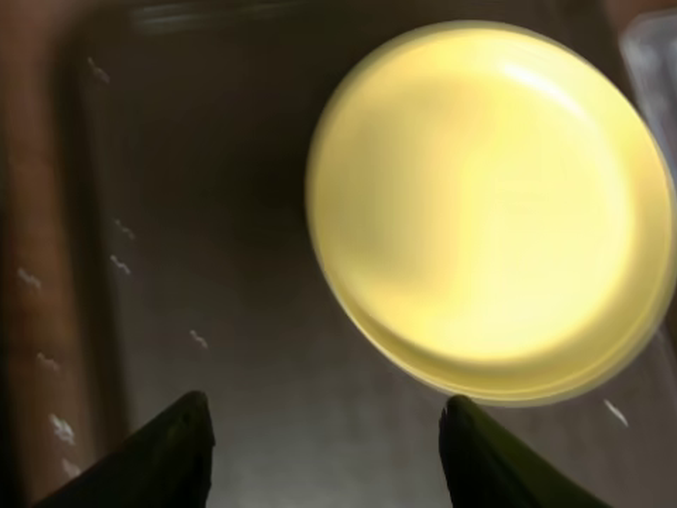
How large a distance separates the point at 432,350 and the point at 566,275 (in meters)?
0.08

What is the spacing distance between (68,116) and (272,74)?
0.345 ft

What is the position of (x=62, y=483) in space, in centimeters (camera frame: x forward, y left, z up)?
(19.9, 12.3, -10.2)

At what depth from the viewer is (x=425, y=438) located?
0.729 feet

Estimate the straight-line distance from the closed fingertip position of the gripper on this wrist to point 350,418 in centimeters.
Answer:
13.2

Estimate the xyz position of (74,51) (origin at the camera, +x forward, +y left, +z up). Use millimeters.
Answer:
(229, 135, 103)

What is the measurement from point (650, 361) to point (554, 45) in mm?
174

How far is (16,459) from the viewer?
198mm

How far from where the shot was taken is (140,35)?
23.6cm

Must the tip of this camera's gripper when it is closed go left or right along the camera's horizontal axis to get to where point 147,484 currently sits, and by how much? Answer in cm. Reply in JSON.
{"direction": "left", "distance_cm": 2.4}

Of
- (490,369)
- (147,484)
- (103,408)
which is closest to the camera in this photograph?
(147,484)

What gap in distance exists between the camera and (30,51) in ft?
0.74

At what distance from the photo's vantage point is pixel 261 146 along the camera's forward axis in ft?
0.77

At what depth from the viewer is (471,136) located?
246 millimetres

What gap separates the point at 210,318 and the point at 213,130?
95 mm

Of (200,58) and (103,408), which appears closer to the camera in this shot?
(103,408)

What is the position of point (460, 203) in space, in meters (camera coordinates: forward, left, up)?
(0.241, -0.064, 0.026)

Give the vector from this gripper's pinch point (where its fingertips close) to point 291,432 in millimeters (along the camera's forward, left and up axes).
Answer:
(120, 19, -50)

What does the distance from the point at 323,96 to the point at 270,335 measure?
12.7cm

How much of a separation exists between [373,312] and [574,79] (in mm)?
162

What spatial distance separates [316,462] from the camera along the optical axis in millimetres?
215

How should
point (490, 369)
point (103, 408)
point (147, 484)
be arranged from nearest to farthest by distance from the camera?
point (147, 484), point (103, 408), point (490, 369)

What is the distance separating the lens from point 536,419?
230 millimetres

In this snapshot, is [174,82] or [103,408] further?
[174,82]

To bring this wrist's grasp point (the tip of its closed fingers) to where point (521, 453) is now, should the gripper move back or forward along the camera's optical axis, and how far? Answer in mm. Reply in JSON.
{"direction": "back", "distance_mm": 27}

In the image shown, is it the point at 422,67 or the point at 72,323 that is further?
the point at 422,67

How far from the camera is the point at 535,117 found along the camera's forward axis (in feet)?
0.82
